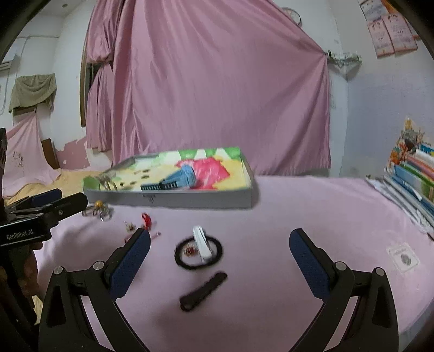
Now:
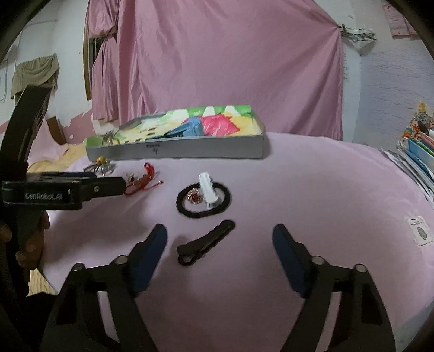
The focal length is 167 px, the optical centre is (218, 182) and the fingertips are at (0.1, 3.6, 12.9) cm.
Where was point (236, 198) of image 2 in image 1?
[227, 251]
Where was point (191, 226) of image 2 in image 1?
[188, 278]
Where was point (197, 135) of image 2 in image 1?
[190, 187]
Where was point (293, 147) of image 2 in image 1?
[281, 192]
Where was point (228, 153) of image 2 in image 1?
[219, 204]
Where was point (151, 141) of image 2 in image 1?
[147, 191]
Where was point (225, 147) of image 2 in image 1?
[216, 199]
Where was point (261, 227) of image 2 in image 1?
[252, 277]
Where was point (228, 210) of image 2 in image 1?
[221, 263]
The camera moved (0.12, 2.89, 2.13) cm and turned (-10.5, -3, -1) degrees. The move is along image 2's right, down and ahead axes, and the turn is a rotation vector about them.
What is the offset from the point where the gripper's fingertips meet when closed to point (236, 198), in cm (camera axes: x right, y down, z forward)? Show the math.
Match in image 1: (227, 251)
Lens distortion: too large to triangulate
Estimated depth ≈ 16.9 cm
Right of the camera = (x − centre x) × depth / focal length = (236 − 218) × 16.9 / 167 = 1.8 cm
Down from the camera = (y − centre y) × depth / focal length = (198 − 182) × 16.9 / 167 = 1.6 cm
Offset = (right, down, depth) − fingertips = (1.8, 1.6, 16.9) − (0.1, 3.6, 12.9) = (1.7, -2.0, 4.0) cm
Between the fingers? no
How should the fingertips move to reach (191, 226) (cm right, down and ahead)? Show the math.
Match in image 1: (188, 278)
Lens distortion: too large to triangulate
Estimated depth ≈ 14.1 cm
Right of the camera = (x − centre x) × depth / focal length = (191 − 218) × 14.1 / 167 = -2.3 cm
Down from the camera = (y − centre y) × depth / focal length = (226 − 182) × 14.1 / 167 = 3.7 cm
Offset = (right, down, depth) − fingertips = (-2.3, 3.7, 14.1) − (0.1, 3.6, 12.9) = (-2.4, 0.1, 1.2) cm
Between the fingers? maybe
